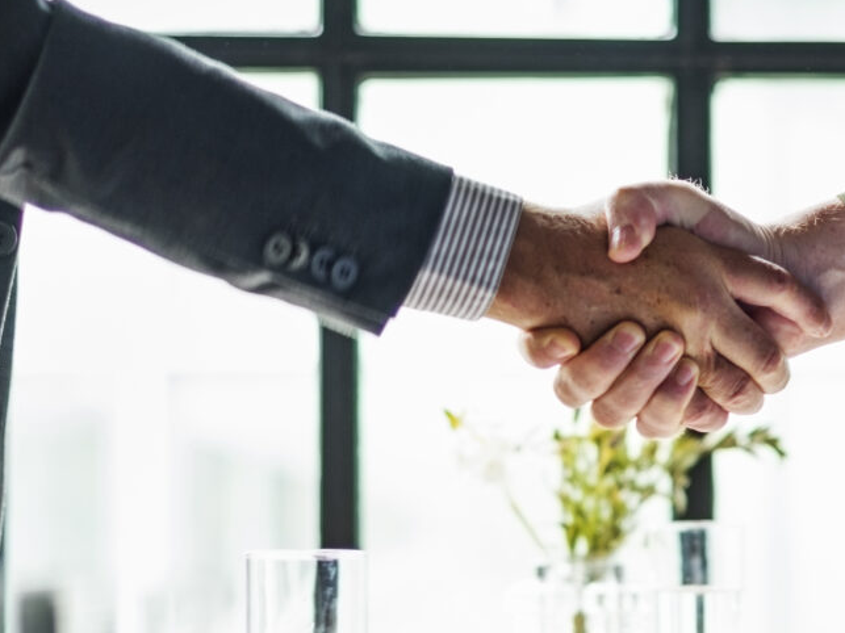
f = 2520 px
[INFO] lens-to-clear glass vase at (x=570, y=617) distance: 153 cm.
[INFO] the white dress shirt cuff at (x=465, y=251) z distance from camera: 149 cm.
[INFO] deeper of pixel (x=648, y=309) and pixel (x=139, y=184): Pixel (x=648, y=309).
